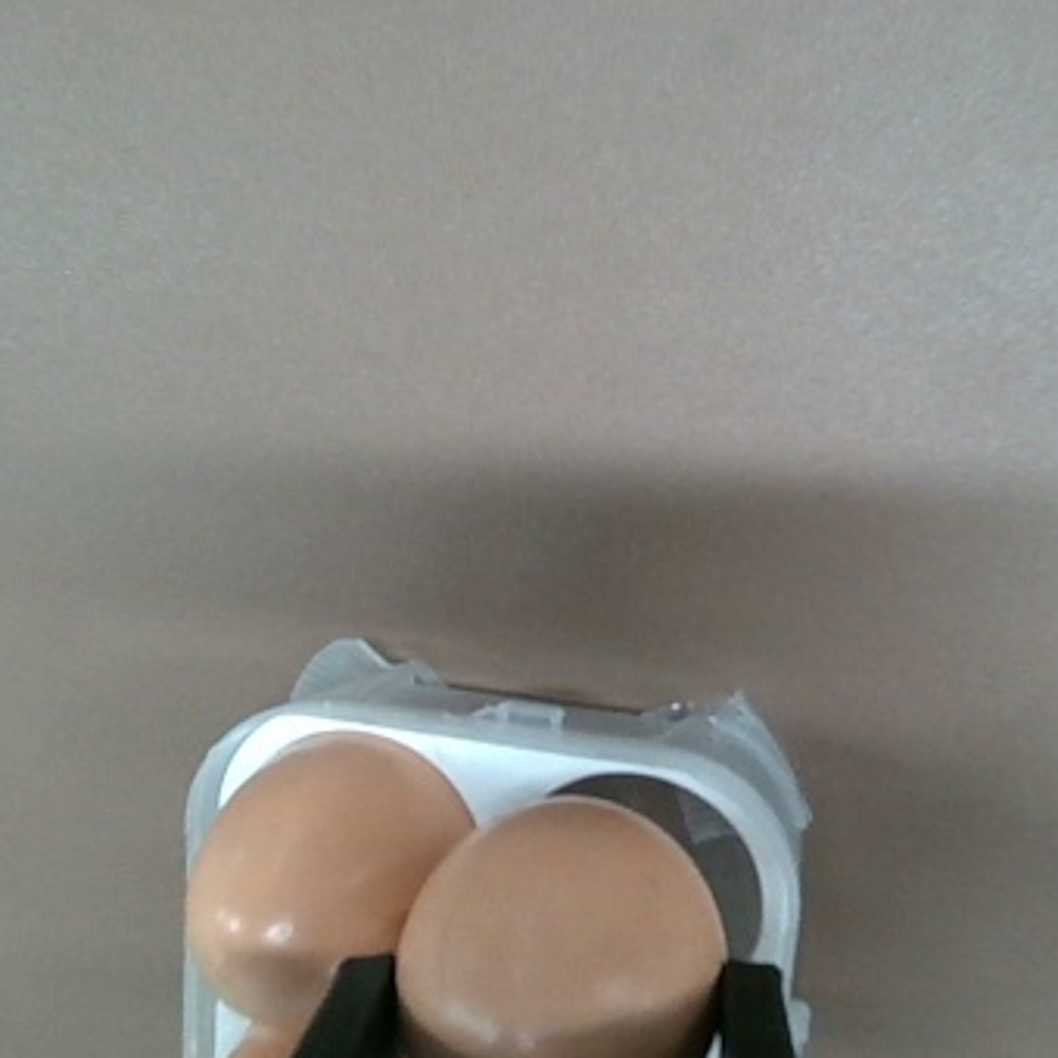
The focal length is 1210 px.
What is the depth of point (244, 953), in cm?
16.9
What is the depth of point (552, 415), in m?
0.215
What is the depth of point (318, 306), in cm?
22.0
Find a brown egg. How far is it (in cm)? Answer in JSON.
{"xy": [558, 963], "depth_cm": 14.2}
